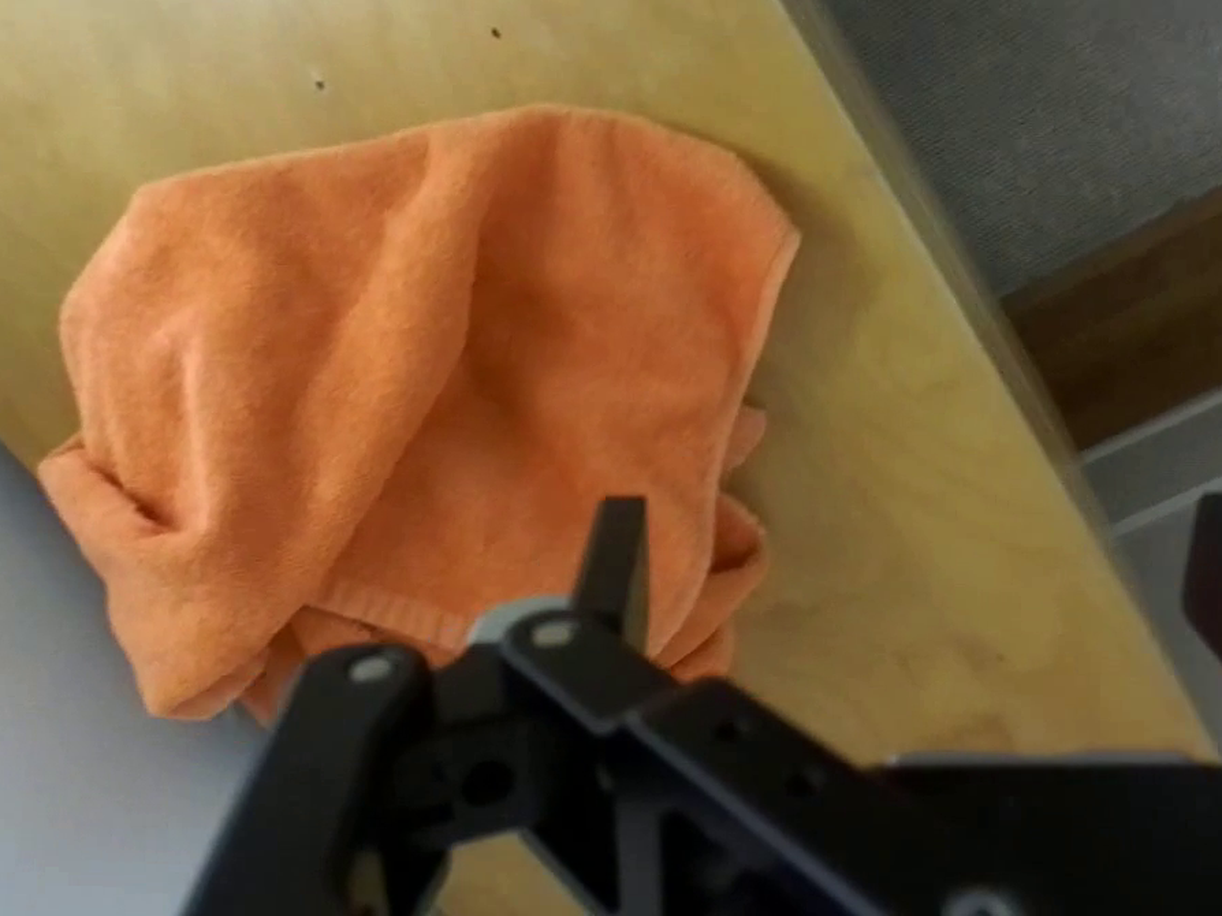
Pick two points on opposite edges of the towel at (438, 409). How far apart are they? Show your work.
Real span ≈ 29.4 cm
Opposite edges: (58, 449), (748, 377)
Apparent span = √((748 − 58)² + (449 − 377)²) = 694 px
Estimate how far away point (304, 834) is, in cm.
8.5
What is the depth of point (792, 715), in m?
0.54
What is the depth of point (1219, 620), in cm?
15.0
